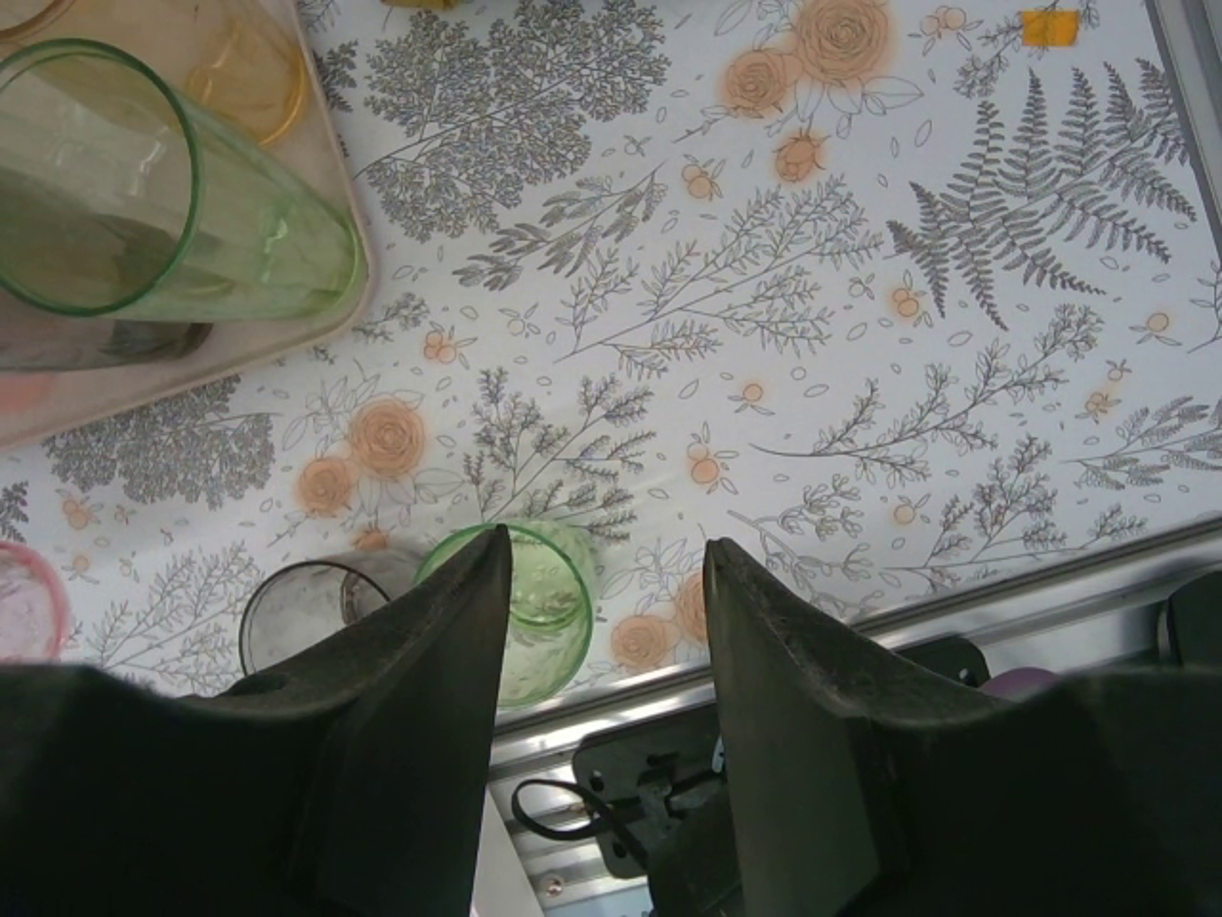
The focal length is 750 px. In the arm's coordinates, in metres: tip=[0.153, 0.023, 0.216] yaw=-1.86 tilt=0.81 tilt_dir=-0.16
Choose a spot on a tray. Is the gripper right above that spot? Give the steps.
Tray: pixel (86, 396)
Where the gripper would land: (673, 466)
Offset right in the picture ≈ -0.303 m
Offset up in the picture ≈ 0.034 m
Picture right, in the arm's axes = (cos(yaw), sin(yaw)) = (cos(-1.86), sin(-1.86)) = (-0.285, -0.958)
Picture up, in the arm's axes = (-sin(yaw), cos(yaw)) = (0.958, -0.285)
Move = offset right × picture right + offset up × picture up = -0.303 × (-0.285, -0.958) + 0.034 × (0.958, -0.285) = (0.119, 0.281) m
Target = tip + move = (0.153, 0.023) + (0.119, 0.281) = (0.272, 0.304) m
Length of the move = √(0.119² + 0.281²) = 0.305 m
Lined up (within 0.02 m)? 0.305 ≥ 0.02, so no
